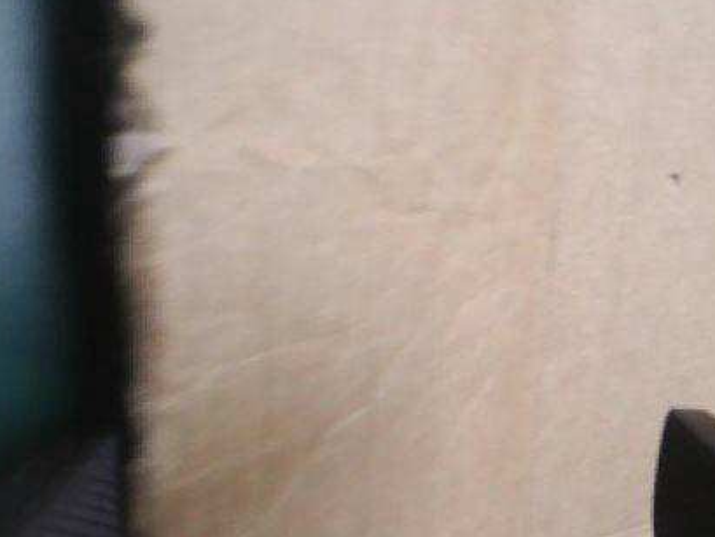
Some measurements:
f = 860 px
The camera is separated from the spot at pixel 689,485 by 4 in.
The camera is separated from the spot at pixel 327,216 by 5 in.
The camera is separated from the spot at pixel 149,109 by 4 in.
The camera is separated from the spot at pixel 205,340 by 5 in.
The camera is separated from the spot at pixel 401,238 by 6 in.
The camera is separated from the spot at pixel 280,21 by 5 in.
